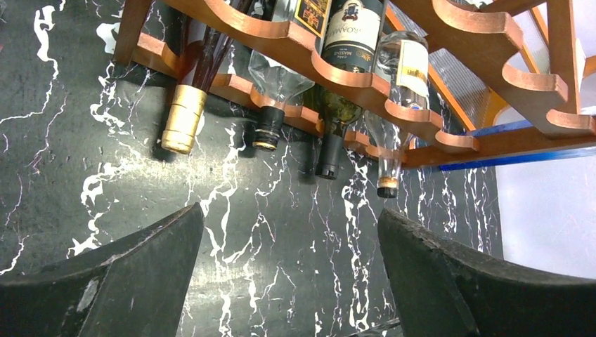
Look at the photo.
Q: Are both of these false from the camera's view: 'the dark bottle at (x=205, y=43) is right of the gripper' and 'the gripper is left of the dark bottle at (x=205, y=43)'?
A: Yes.
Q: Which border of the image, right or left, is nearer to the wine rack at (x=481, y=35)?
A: Right.
